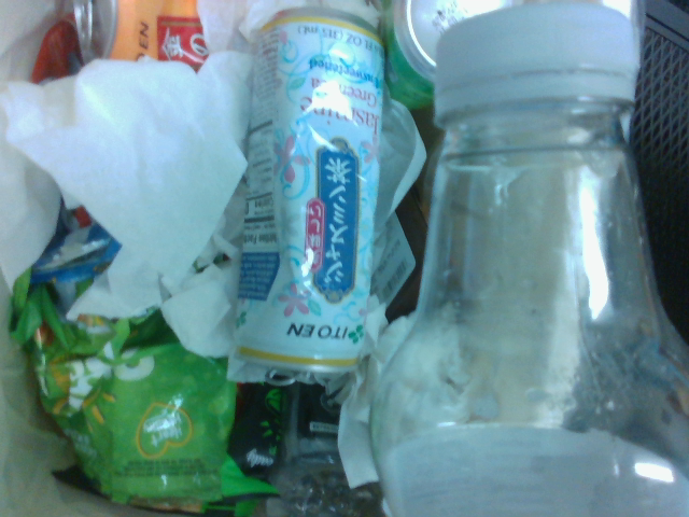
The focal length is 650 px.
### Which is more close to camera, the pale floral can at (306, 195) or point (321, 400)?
pale floral can at (306, 195)

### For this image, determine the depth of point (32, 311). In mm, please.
313

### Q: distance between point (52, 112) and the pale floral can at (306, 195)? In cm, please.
10.6

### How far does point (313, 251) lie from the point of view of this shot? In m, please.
0.287

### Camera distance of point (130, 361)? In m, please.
0.320

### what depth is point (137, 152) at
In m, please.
0.263

